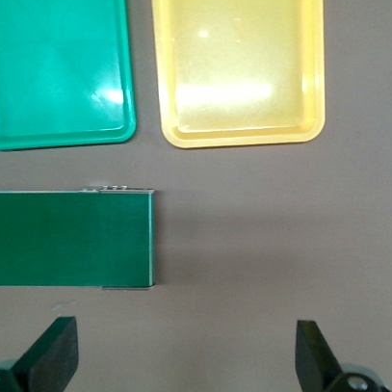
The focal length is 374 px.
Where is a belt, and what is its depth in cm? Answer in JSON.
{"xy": [21, 240], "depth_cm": 57.1}
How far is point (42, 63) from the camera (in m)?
0.60
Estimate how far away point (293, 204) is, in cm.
64.6
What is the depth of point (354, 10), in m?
0.60
